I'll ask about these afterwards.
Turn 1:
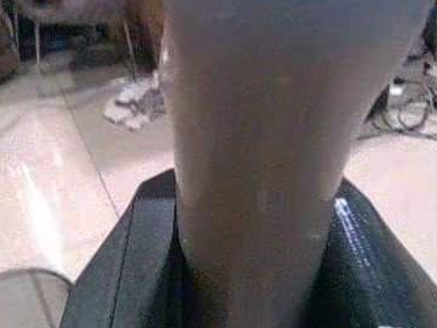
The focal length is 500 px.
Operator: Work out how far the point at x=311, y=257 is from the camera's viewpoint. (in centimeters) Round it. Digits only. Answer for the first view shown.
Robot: 6
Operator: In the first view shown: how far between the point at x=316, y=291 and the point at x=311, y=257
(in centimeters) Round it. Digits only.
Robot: 1
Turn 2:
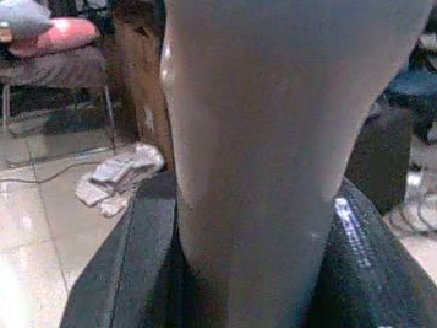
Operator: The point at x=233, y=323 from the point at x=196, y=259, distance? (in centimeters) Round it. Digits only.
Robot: 1
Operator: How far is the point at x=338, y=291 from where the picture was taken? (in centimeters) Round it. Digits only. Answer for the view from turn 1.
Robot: 7
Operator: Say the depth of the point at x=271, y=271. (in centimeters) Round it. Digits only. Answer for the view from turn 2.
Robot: 6
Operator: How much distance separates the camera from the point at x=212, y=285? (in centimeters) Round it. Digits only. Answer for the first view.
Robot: 7
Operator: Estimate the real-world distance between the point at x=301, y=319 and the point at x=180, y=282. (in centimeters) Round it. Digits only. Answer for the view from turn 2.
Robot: 2
